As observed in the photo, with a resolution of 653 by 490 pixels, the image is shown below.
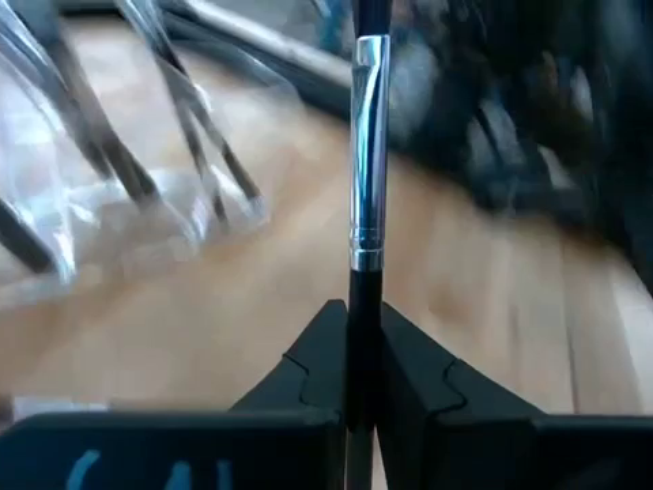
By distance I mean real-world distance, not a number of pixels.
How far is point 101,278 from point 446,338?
18.6 centimetres

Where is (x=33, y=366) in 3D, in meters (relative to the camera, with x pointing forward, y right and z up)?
(0.169, -0.115, -0.048)

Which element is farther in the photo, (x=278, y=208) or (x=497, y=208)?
(x=497, y=208)

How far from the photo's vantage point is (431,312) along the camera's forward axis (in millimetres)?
265

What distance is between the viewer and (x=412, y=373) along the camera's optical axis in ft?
0.229

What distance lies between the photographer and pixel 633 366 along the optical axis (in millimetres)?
280

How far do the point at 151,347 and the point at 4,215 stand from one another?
0.079 m

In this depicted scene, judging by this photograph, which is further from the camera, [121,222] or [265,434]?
[121,222]

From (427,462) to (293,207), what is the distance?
0.837 feet

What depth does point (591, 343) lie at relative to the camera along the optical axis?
11.28 inches

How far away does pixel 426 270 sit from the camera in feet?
0.973

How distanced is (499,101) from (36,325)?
35.6cm

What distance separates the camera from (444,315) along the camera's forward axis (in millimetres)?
265

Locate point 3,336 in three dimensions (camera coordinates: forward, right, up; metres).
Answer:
(0.174, -0.130, -0.037)

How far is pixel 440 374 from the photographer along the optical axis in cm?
6.9

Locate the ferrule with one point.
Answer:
(367,204)

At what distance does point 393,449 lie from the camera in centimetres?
7.7

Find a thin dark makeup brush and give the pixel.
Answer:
(367, 164)

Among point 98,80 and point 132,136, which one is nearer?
point 132,136
